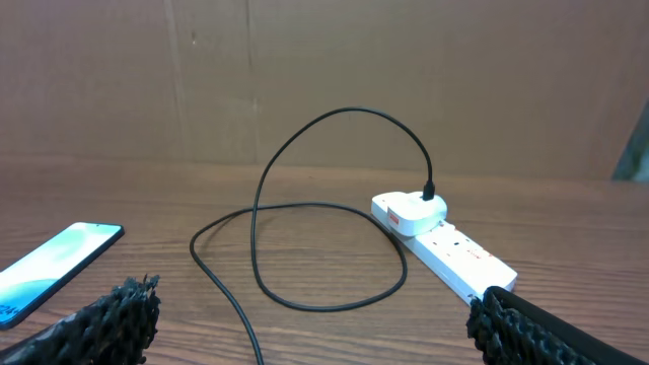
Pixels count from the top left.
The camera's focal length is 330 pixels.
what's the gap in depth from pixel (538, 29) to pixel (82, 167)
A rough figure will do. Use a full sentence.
Behind pixel (538, 29), at a greater camera distance, sits pixel (82, 167), by 109 mm.

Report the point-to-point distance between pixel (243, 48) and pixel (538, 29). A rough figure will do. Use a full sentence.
In the real scene, pixel (243, 48) and pixel (538, 29) are separated by 479 mm, point to point.

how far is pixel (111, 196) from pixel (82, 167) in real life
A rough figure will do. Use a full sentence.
Going straight from pixel (82, 167) to pixel (111, 196) covers 161 mm.

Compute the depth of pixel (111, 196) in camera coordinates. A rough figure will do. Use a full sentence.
From the lens, pixel (111, 196) is about 525 mm away.

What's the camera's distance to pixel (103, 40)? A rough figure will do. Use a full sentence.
Looking through the camera, pixel (103, 40) is about 578 mm away.

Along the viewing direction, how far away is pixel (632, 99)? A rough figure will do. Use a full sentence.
The range from the camera to pixel (632, 99) is 544 mm.

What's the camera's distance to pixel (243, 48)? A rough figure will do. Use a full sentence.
Pixel (243, 48) is at a depth of 565 mm.

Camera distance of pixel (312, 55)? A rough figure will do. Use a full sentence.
Pixel (312, 55) lies at roughly 559 mm from the camera.

